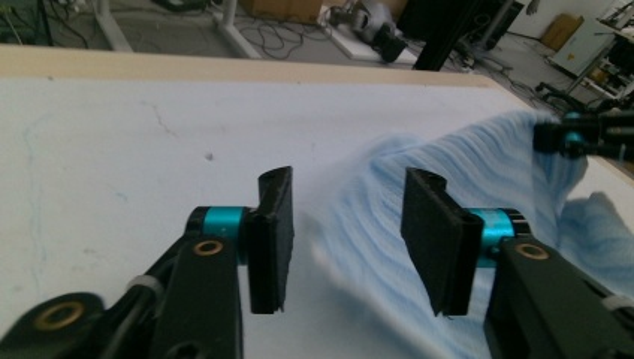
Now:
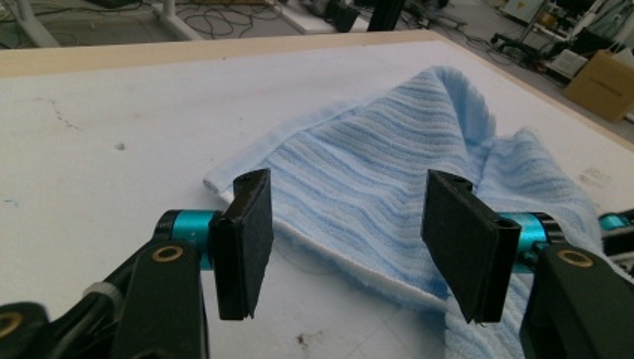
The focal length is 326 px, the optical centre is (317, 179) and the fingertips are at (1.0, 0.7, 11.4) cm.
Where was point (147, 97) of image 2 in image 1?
[231, 112]
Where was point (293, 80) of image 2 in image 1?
[360, 112]
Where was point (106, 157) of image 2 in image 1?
[198, 166]
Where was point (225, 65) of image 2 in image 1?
[298, 89]
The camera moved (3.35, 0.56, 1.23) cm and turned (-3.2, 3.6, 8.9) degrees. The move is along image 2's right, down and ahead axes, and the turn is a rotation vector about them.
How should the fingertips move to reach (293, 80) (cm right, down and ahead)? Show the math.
Match in image 1: (360, 112)
Lens distortion: small
Without the rotation = (360, 112) rotated by (3.2, -3.6, -8.9) degrees = (327, 89)
Disparity in x = 327 − 293 = 34 px
Pixels from centre = 327 − 317 = 10 px
Depth = (focal length × move right − pixels from centre × move ahead) / disparity = (326 × 3.35 − 10 × 1.23) / 34 = (1092.1 − 12.3) / 34 = 1079.8 / 34 = 31.8 cm
Right of the camera = (x − centre x) × depth / focal length = (293 − 317) × 31.8 / 326 = -2.3 cm
Down from the camera = (y − centre y) × depth / focal length = (80 − 179) × 31.8 / 326 = -9.7 cm
Offset = (right, down, depth) − fingertips = (-2.3, -9.7, 31.8) − (1.0, 0.7, 11.4) = (-3.3, -10.4, 20.4) cm
Between the fingers? no
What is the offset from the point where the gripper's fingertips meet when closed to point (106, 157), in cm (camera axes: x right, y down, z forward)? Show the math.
Match in image 1: (198, 166)
Lens distortion: small
Without the rotation = (198, 166) rotated by (3.2, -3.6, -8.9) degrees = (172, 168)
Disparity in x = 172 − 106 = 66 px
Pixels from centre = 172 − 317 = -145 px
Depth = (focal length × move right − pixels from centre × move ahead) / disparity = (326 × 3.35 − (-145) × 1.23) / 66 = (1092.1 − (-178.35)) / 66 = 1270.45 / 66 = 19.2 cm
Right of the camera = (x − centre x) × depth / focal length = (106 − 317) × 19.2 / 326 = -12.4 cm
Down from the camera = (y − centre y) × depth / focal length = (157 − 179) × 19.2 / 326 = -1.3 cm
Offset = (right, down, depth) − fingertips = (-12.4, -1.3, 19.2) − (1.0, 0.7, 11.4) = (-13.4, -2.0, 7.8) cm
Between the fingers? no
